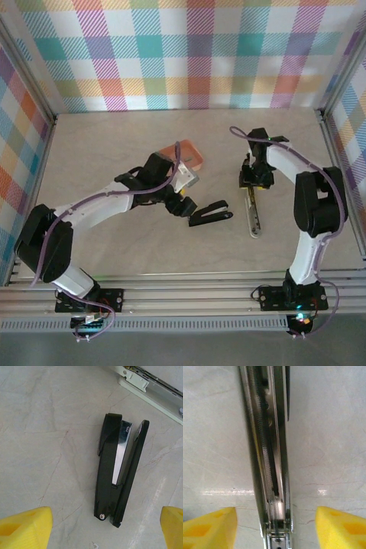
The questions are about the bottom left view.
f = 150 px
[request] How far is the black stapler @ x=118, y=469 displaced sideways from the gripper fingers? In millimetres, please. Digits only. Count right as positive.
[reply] +18
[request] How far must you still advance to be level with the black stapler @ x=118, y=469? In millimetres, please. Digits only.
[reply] 112
